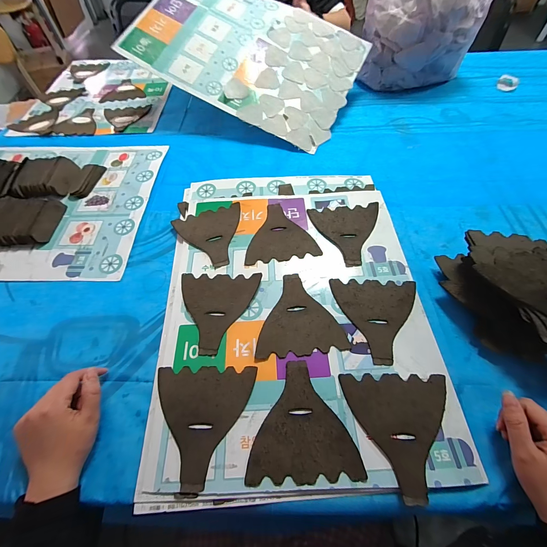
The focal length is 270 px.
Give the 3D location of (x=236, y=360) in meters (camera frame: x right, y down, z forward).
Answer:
(-0.052, 0.120, 0.374)

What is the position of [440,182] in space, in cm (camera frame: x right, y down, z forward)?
(34.9, -19.1, 56.1)

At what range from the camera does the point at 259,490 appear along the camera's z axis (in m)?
0.298

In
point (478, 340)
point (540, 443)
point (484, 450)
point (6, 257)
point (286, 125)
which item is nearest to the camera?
point (540, 443)

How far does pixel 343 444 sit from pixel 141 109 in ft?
2.988

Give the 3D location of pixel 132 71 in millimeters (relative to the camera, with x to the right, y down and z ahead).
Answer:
(-462, -662, 882)

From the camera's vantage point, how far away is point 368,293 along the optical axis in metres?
0.424

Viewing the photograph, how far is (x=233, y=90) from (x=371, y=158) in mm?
363

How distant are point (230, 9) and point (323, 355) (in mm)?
858

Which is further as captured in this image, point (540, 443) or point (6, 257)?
point (6, 257)

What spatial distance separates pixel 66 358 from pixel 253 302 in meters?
0.278

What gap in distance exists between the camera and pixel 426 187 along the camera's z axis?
1.818 feet

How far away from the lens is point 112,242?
1.643ft

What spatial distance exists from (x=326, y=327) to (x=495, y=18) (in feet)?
5.971

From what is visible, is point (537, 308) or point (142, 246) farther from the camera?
point (142, 246)

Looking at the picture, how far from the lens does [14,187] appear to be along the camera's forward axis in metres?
0.555

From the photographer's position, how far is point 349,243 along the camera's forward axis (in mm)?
473

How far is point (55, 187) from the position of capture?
558 millimetres

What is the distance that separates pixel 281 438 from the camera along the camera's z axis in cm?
32.2

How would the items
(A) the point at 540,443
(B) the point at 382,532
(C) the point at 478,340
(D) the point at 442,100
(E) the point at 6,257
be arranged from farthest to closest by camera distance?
(D) the point at 442,100, (E) the point at 6,257, (B) the point at 382,532, (C) the point at 478,340, (A) the point at 540,443

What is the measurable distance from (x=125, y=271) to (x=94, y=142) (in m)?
0.439

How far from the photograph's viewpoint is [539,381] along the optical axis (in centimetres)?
35.5

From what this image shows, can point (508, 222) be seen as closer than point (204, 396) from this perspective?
No
